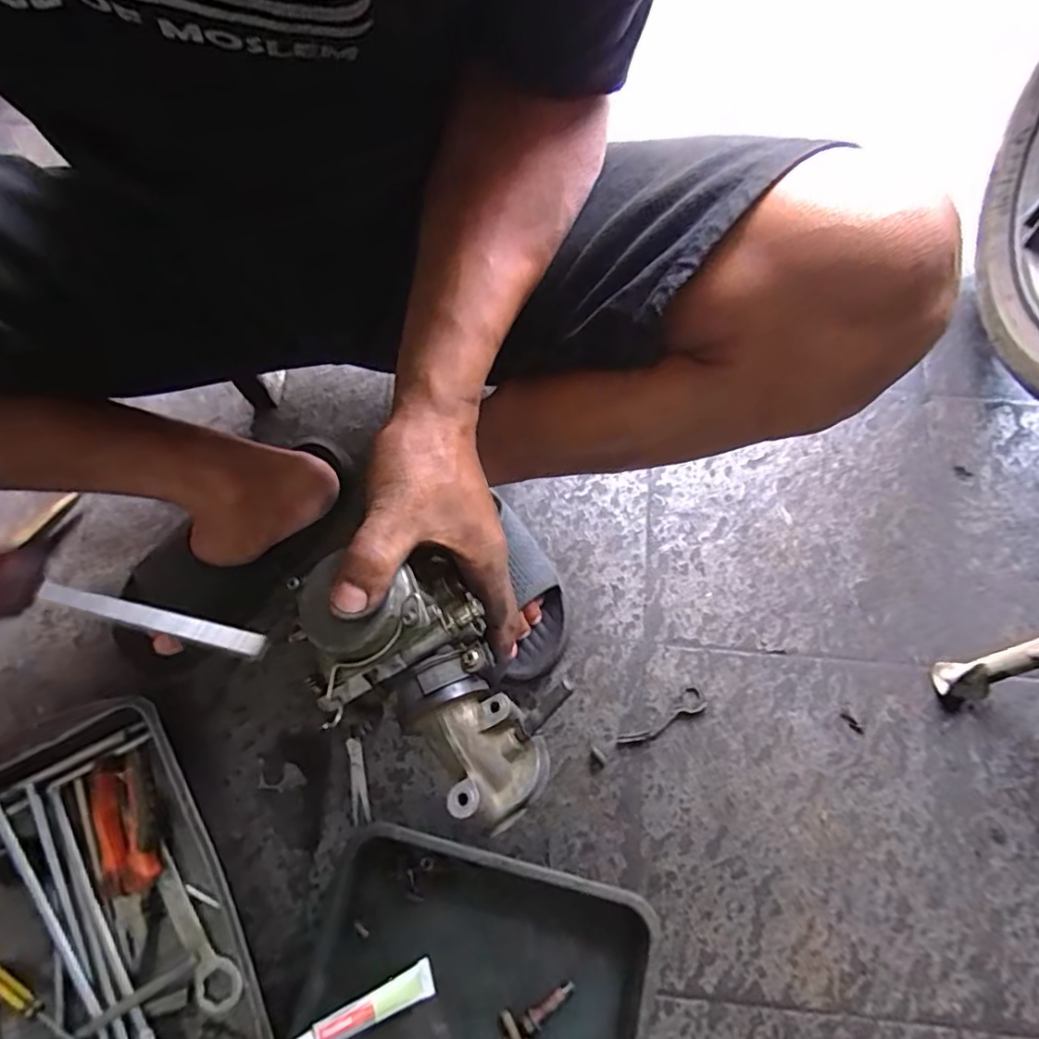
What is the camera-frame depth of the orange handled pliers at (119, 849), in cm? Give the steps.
Edges: (107, 756), (139, 970)
Actual span across the view ~ 18.8 cm
Span in pixels = sqrt((139 - 107)**2 + (970 - 756)**2) = 216 px
Focal length ~ 590 px
Depth = focal length * actual span / span in pixels = 590 * 18.8 / 216 = 51.4 cm
